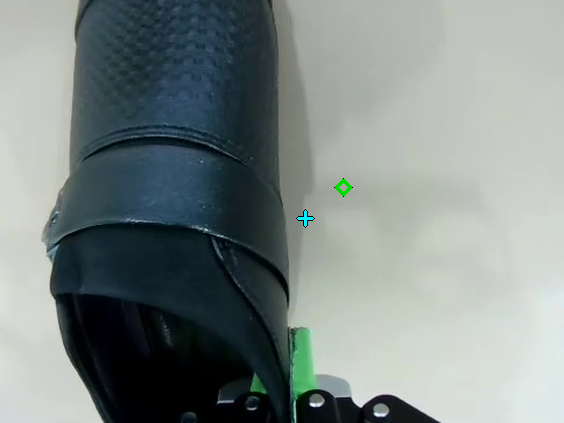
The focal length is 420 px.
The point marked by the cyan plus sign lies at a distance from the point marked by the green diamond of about 2.5 cm.
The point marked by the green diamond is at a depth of 20.6 cm.
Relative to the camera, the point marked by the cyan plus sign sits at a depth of 21.3 cm.
